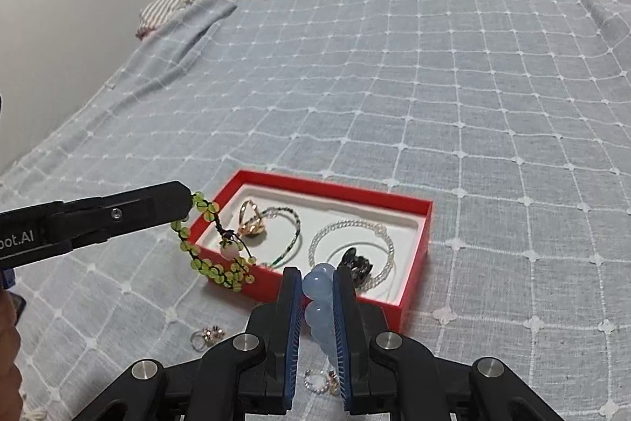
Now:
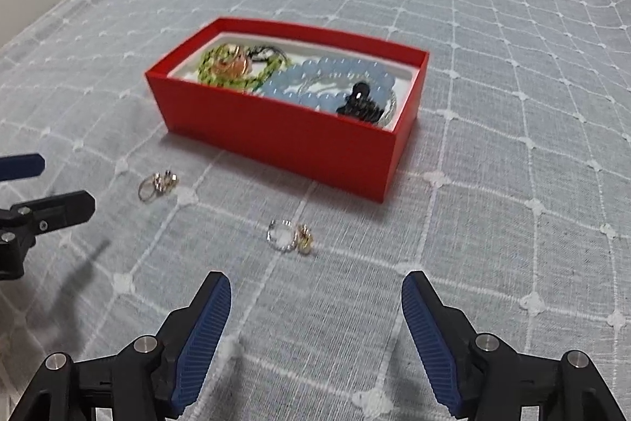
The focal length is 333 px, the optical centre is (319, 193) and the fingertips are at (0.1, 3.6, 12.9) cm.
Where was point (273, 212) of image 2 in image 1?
[307, 360]
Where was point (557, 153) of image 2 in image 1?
[559, 258]
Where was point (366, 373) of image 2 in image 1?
out of view
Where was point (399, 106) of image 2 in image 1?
[408, 265]
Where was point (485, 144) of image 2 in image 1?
[489, 269]
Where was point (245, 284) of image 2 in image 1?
[290, 419]
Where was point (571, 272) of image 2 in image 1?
[565, 378]
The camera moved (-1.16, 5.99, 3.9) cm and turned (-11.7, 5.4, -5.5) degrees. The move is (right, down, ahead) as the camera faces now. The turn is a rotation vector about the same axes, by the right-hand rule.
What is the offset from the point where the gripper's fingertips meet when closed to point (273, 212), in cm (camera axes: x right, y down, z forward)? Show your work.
Same point in image 1: (307, 360)
Lens distortion: too large to triangulate
Depth by eye ≈ 19.4 cm
Right of the camera = (x - centre x) * depth / focal length = (273 - 319) * 19.4 / 333 = -2.7 cm
Down from the camera = (y - centre y) * depth / focal length = (212 - 193) * 19.4 / 333 = 1.1 cm
From the fingertips = (right, down, depth) - fingertips = (-2.7, 1.1, 19.4) - (0.1, 3.6, 12.9) = (-2.8, -2.5, 6.5) cm
Between the fingers? no
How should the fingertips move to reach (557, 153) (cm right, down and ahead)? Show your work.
Same point in image 1: (559, 258)
Lens distortion: too large to triangulate
Depth by eye ≈ 22.3 cm
Right of the camera ≈ 19.8 cm
Down from the camera ≈ -3.4 cm
From the fingertips = (right, down, depth) - fingertips = (19.8, -3.4, 22.3) - (0.1, 3.6, 12.9) = (19.7, -7.0, 9.4) cm
Between the fingers? no
